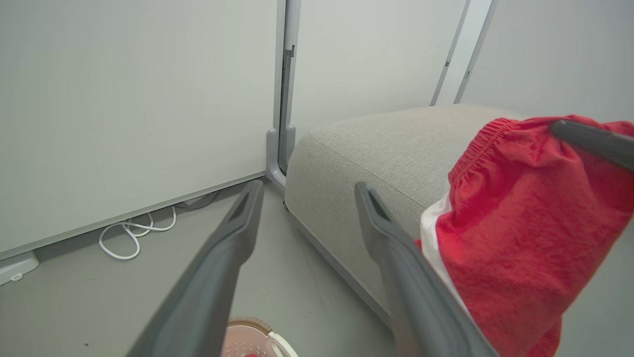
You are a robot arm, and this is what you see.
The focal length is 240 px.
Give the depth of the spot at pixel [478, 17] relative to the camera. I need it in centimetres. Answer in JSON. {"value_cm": 120.2}
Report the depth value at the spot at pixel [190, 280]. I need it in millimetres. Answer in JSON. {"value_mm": 62}
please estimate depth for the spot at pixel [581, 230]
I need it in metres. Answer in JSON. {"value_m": 0.137}
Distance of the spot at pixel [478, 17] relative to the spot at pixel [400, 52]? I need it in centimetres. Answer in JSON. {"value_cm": 53.8}
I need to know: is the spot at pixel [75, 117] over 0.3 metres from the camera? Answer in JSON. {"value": true}
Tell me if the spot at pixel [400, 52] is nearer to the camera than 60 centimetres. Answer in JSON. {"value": false}
